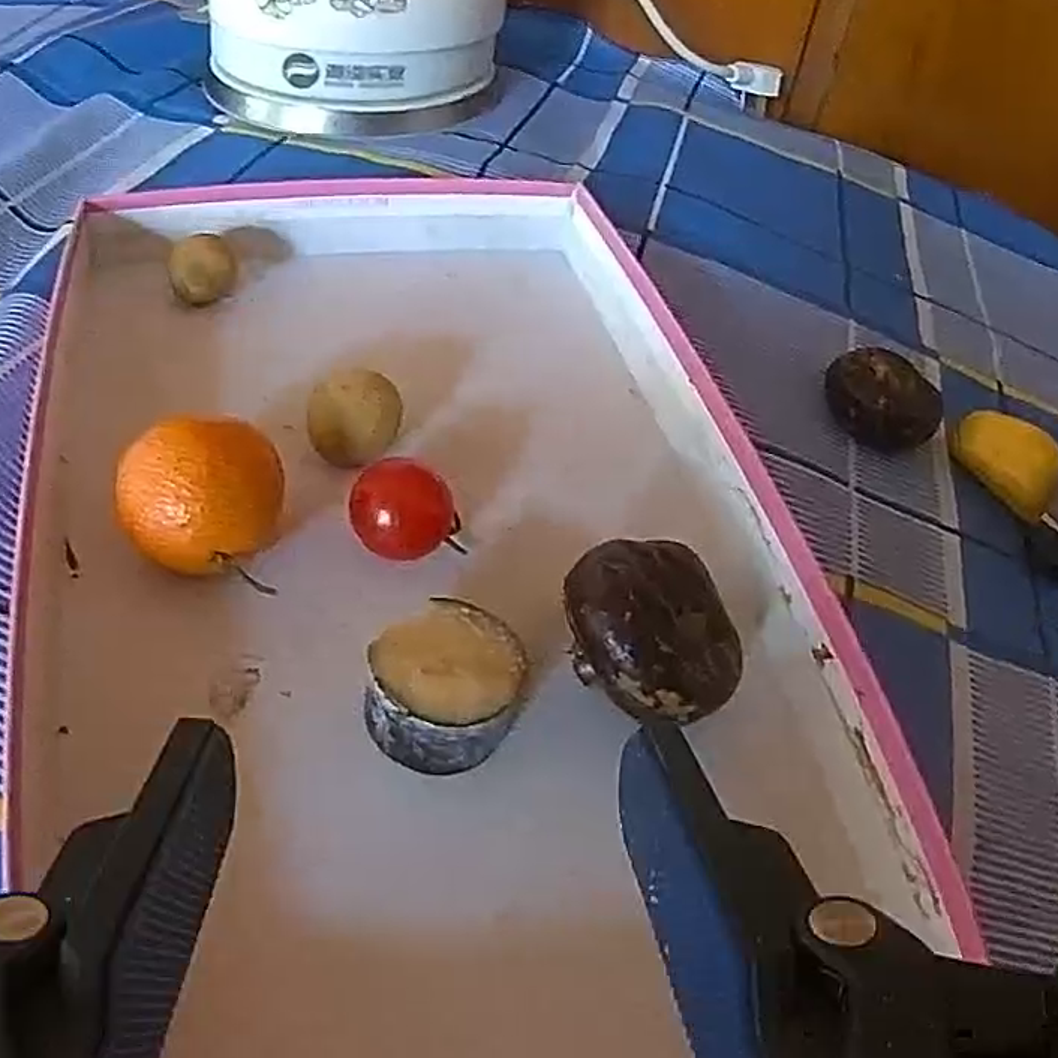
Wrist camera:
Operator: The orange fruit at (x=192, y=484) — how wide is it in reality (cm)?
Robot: 4.0
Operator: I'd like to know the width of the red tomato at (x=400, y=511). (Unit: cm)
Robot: 2.5
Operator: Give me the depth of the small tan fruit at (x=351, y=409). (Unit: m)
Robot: 0.248
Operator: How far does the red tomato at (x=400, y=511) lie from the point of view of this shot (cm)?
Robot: 22.5
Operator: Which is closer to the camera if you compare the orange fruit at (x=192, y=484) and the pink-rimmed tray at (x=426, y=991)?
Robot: pink-rimmed tray
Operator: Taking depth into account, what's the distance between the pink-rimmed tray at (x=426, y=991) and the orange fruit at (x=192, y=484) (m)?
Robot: 0.122
